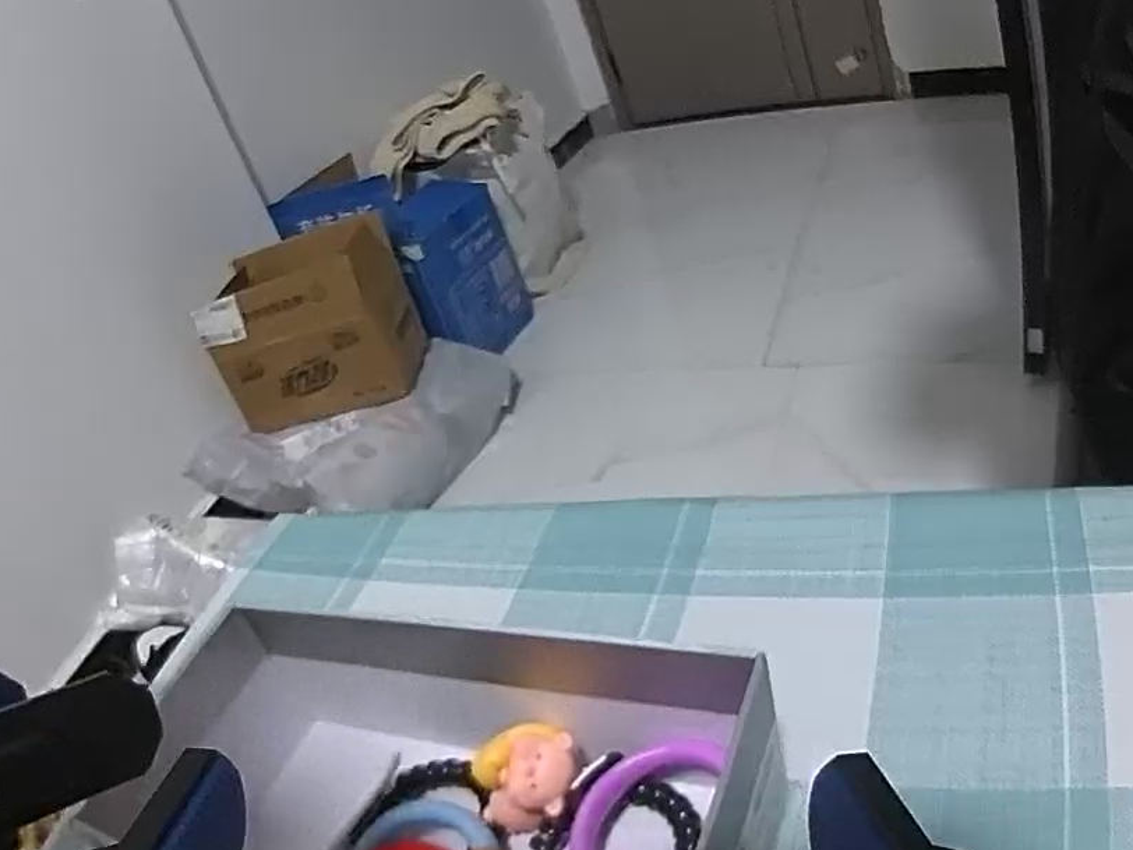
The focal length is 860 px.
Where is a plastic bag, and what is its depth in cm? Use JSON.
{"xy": [396, 454], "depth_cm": 111.0}
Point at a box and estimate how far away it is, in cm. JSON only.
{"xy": [311, 328], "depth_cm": 110.7}
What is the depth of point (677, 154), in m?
2.083
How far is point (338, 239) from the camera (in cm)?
115.1
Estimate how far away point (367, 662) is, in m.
0.267
